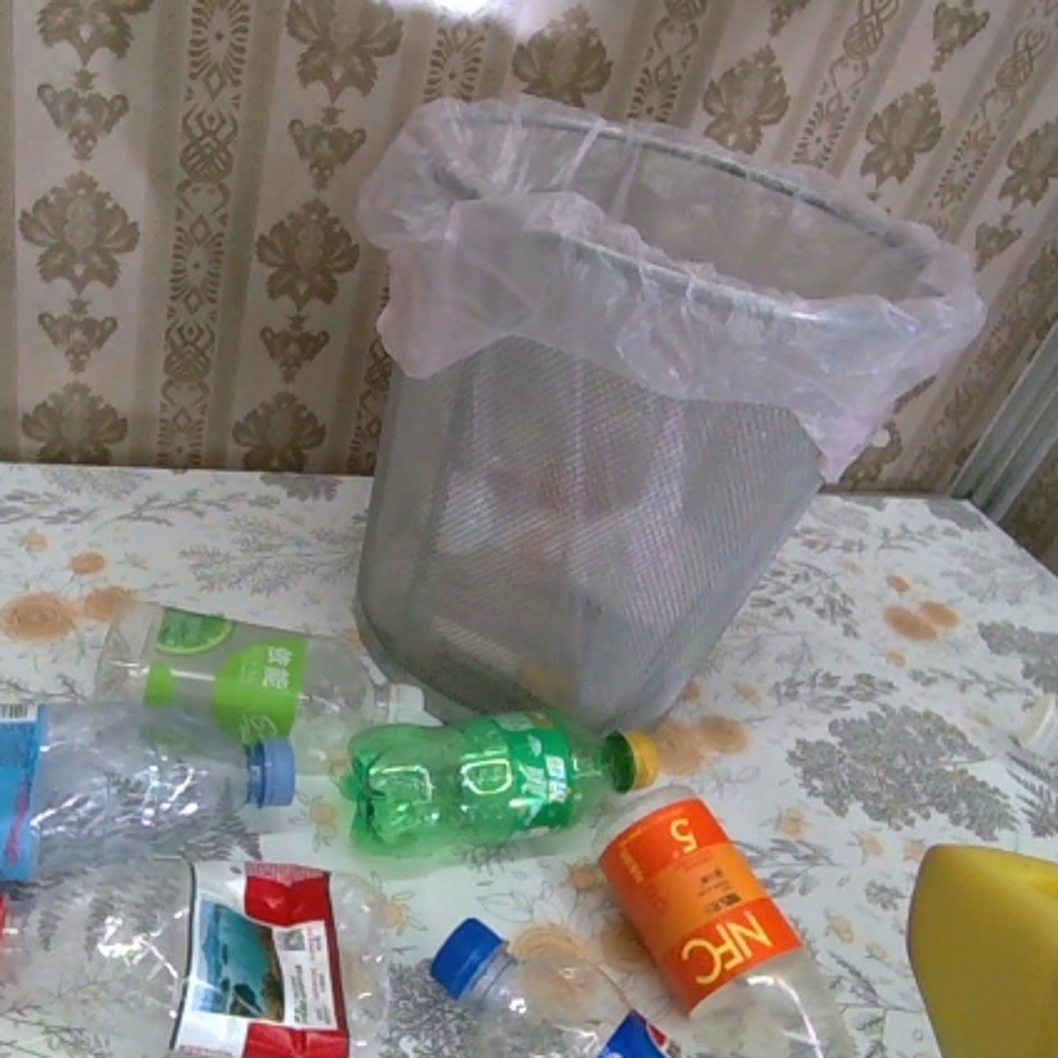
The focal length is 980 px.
To reach the glossy green bottle at (482, 782), the pale green label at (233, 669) would have to move horizontally in the image, toward the right.
The answer for where the orange-labelled bottle at (732, 959) is vertically in the image relative to the pale green label is down.
For the orange-labelled bottle at (732, 959) to get to the blue cap at (472, 944), it must be dragged across the image to the left.
